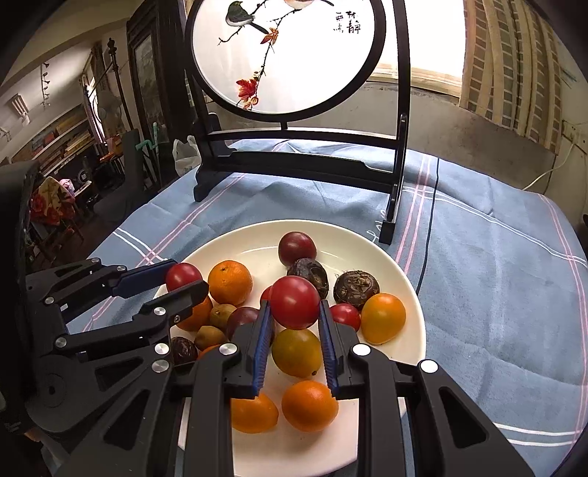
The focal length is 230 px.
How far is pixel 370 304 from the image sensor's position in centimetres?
16.7

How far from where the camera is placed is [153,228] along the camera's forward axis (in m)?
0.341

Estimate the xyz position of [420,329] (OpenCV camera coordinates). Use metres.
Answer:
(0.095, 0.061, 0.147)

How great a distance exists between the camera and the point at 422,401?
0.051 meters

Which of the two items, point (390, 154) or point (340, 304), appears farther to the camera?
point (390, 154)

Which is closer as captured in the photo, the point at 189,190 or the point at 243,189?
the point at 243,189

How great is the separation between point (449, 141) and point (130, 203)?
2123mm

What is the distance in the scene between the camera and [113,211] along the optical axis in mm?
1365

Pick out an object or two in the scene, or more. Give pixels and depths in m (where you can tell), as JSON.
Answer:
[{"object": "dark red plum", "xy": [297, 248], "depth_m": 0.220}, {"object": "greenish-yellow fruit", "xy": [297, 352], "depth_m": 0.149}, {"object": "curtained window", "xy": [511, 62]}, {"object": "blue striped tablecloth", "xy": [496, 294]}, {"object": "round painted screen", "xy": [290, 55], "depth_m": 0.213}]

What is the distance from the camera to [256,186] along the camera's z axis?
15.17 inches

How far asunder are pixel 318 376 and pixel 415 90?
0.961 metres

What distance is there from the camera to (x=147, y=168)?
1535 mm

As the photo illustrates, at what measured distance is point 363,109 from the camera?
2.595ft

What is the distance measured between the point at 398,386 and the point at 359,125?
1.011 m

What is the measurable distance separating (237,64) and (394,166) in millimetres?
268

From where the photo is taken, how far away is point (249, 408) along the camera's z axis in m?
0.121

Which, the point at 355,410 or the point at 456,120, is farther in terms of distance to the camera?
the point at 456,120

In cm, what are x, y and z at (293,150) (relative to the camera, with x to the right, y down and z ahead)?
(-0.4, -22.1, 46.8)
